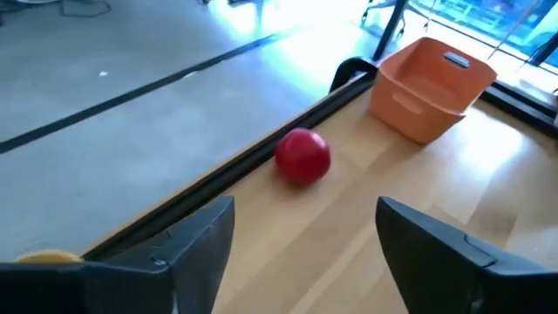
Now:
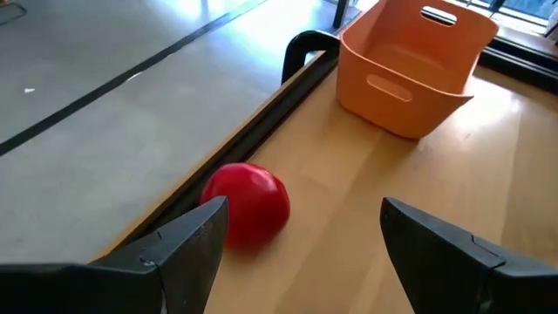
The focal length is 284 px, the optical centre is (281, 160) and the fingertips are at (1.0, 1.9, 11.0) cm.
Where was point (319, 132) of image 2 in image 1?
[353, 128]
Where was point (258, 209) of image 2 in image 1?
[313, 157]
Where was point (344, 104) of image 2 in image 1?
[374, 112]
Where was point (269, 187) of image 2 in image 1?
[322, 145]
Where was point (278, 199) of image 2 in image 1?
[325, 154]
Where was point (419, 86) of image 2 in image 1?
[428, 104]
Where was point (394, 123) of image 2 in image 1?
[408, 129]
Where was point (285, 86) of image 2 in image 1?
[335, 93]
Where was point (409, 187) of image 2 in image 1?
[411, 175]
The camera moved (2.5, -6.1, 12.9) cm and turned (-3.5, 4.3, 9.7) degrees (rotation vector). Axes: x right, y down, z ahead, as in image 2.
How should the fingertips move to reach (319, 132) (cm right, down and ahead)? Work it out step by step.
Same point in image 1: (353, 128)
Lens distortion: small
With the camera's turn undone = (353, 128) rotated by (3.5, -4.3, -9.7) degrees = (324, 101)
Parallax in y = 101 - 132 = -31 px
Pixels from centre = 101 - 160 = -59 px
Depth = (focal length * move down - pixels from centre * move ahead) / parallax = (284 * (-6.1) - (-59) * 12.9) / (-31) = (-1732.4 - (-761.1)) / (-31) = -971.3 / (-31) = 31.3 cm
Right of the camera = (x - centre x) * depth / focal length = (319 - 281) * 31.3 / 284 = 4.2 cm
Down from the camera = (y - centre y) * depth / focal length = (132 - 160) * 31.3 / 284 = -3.1 cm
From the fingertips = (right, down, depth) - fingertips = (4.2, -3.1, 31.3) - (1.0, 1.9, 11.0) = (3.2, -5.0, 20.3) cm
Between the fingers? no
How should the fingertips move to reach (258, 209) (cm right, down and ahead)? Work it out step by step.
Same point in image 1: (313, 157)
Lens distortion: small
With the camera's turn undone = (313, 157) rotated by (3.5, -4.3, -9.7) degrees = (289, 136)
Parallax in y = 136 - 209 = -73 px
Pixels from centre = 136 - 160 = -24 px
Depth = (focal length * move down - pixels from centre * move ahead) / parallax = (284 * (-6.1) - (-24) * 12.9) / (-73) = (-1732.4 - (-309.6)) / (-73) = -1422.8 / (-73) = 19.5 cm
Right of the camera = (x - centre x) * depth / focal length = (258 - 281) * 19.5 / 284 = -1.6 cm
Down from the camera = (y - centre y) * depth / focal length = (209 - 160) * 19.5 / 284 = 3.4 cm
From the fingertips = (right, down, depth) - fingertips = (-1.6, 3.4, 19.5) - (1.0, 1.9, 11.0) = (-2.6, 1.5, 8.5) cm
Between the fingers? no
